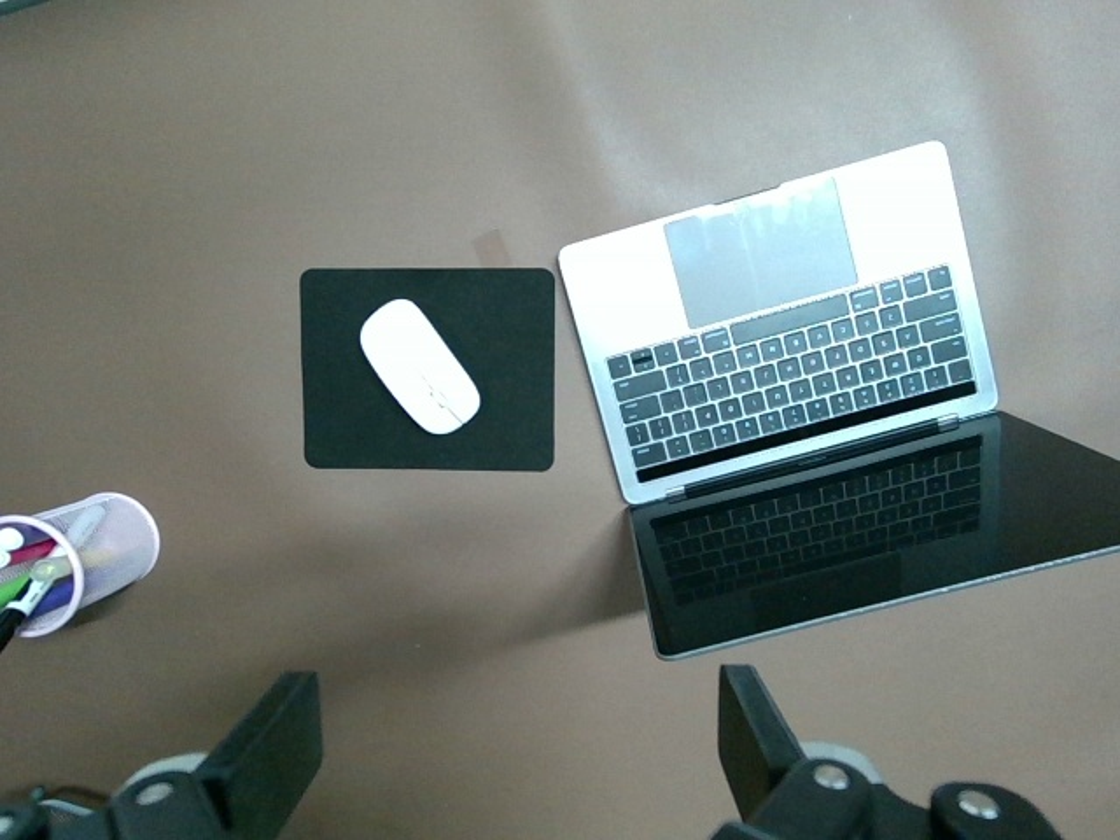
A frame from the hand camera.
The estimate for the length of the laptop seen at (791,324) is 30.1cm.
The physical width of the laptop seen at (791,324) comes out to 21.2cm.
